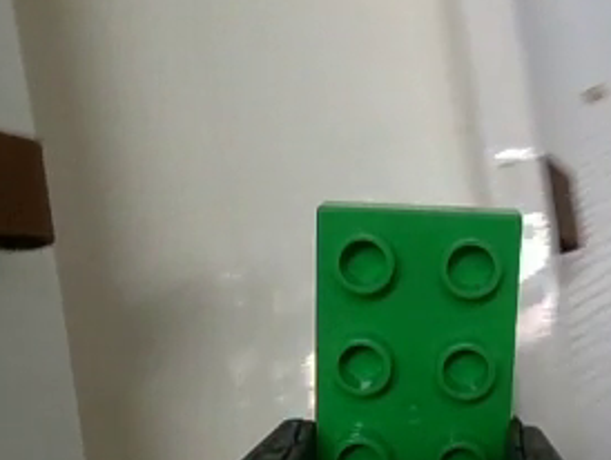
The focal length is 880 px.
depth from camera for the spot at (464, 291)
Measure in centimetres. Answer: 13.1cm
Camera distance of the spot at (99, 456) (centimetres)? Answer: 27.8cm
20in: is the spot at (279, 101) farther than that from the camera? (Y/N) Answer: N
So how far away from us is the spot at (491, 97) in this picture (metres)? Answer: 0.206m
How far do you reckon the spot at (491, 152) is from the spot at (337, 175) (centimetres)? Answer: 8.7cm
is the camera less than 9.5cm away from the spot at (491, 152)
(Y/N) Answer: N
